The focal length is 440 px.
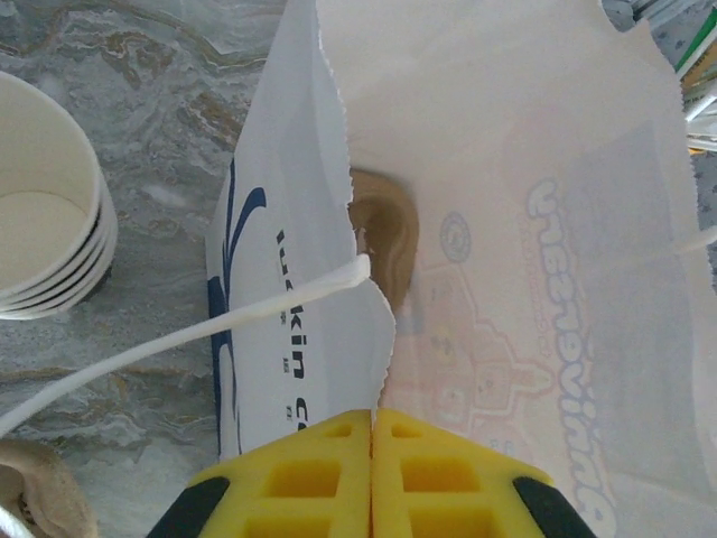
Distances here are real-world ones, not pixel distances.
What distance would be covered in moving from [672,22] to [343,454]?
888mm

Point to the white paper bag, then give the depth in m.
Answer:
(504, 224), 0.203 m

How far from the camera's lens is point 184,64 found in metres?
0.371

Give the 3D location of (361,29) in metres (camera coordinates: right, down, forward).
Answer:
(-0.001, -0.079, 0.144)

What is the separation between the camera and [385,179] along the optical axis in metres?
0.245

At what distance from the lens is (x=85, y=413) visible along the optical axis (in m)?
0.305

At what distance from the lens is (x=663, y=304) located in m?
0.138

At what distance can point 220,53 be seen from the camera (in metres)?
0.385

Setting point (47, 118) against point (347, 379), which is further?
point (47, 118)

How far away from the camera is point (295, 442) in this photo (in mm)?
74

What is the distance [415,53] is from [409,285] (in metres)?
0.138

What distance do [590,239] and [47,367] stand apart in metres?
0.342

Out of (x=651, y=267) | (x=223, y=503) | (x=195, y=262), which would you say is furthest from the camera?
(x=195, y=262)

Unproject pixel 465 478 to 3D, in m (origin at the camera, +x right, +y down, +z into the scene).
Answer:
(0.016, 0.032, 0.068)

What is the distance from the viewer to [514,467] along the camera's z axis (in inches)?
2.58

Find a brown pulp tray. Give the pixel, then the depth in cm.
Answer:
[383,230], 25.2 cm

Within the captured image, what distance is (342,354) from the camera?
0.101 m

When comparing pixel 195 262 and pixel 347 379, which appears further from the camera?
pixel 195 262

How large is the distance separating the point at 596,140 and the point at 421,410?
0.186 metres
